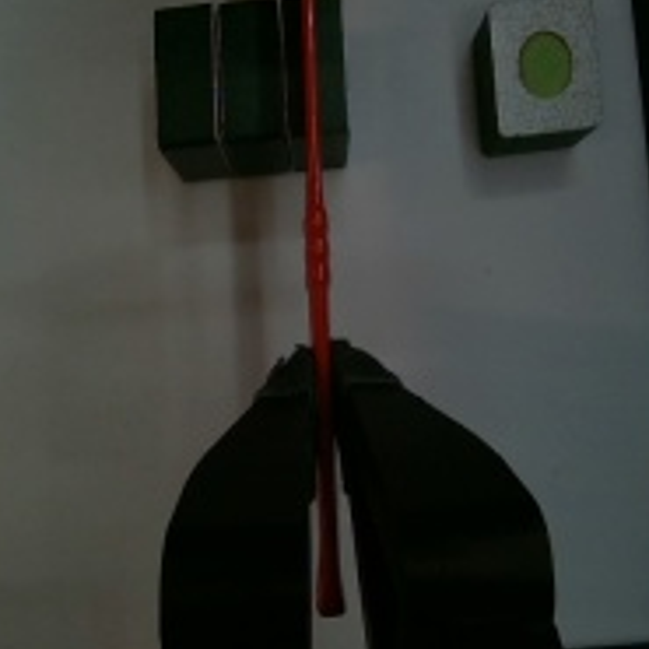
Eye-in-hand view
In terms of distance from the camera, by what margin does the dark green sushi roll located at (x=247, y=78) exceed the spot at (x=306, y=636)? Answer in cm. Format: JSON

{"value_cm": 9.7}

What's the length of the vector from the white cutting board located at (x=57, y=394) to the dark green sushi roll located at (x=247, y=78)? Answer in cm. Format: JSON

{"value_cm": 11.1}

Camera-to-white cutting board located at (x=57, y=394) range? Answer in cm. Format: JSON

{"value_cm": 19.8}

What distance is the spot at (x=163, y=170) from the camera at? Answer in cm. Format: JSON

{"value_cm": 20.0}

i need the depth for the spot at (x=85, y=387)
Answer in cm. Format: JSON

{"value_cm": 19.8}

So how far is the spot at (x=145, y=601) from the spot at (x=145, y=96)? Answer in cm. Format: JSON

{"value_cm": 14.0}

If you measured straight from the spot at (x=124, y=503) to the spot at (x=85, y=387) with a ruler, what would you get? Answer in cm. Format: JSON

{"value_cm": 3.5}

